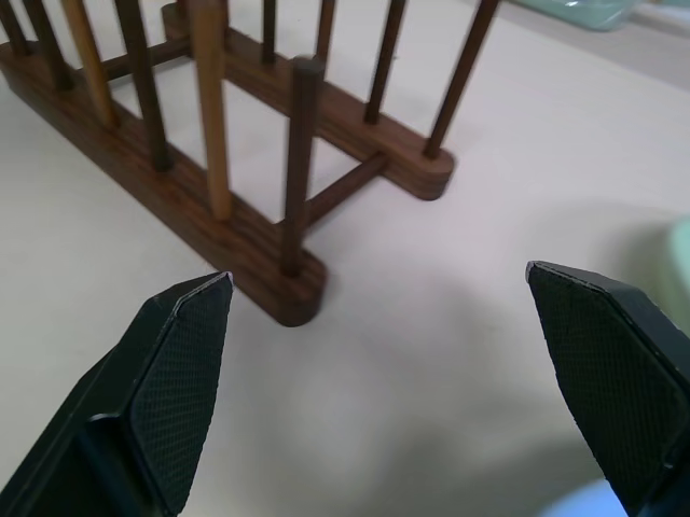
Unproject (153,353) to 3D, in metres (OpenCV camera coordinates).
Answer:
(-0.028, 0.015, 0.064)

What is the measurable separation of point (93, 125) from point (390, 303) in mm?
156

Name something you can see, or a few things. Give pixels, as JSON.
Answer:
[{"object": "rack", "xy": [247, 193]}]

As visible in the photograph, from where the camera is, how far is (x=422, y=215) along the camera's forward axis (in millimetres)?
210

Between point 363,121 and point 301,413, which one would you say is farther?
point 363,121

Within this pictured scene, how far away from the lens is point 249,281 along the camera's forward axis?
0.523 ft

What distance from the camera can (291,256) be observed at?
14.6 cm

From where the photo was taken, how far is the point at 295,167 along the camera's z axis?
0.399 ft

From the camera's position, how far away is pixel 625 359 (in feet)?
0.224

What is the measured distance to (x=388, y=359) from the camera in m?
0.156

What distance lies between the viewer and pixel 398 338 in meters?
0.161

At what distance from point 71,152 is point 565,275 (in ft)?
0.743

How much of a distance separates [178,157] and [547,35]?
34.7 cm

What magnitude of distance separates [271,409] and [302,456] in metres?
0.018

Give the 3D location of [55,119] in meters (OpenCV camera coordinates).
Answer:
(-0.141, -0.069, 0.209)

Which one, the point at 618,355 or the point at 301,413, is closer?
the point at 618,355

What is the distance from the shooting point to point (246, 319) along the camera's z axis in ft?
0.531

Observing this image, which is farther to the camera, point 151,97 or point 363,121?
point 363,121
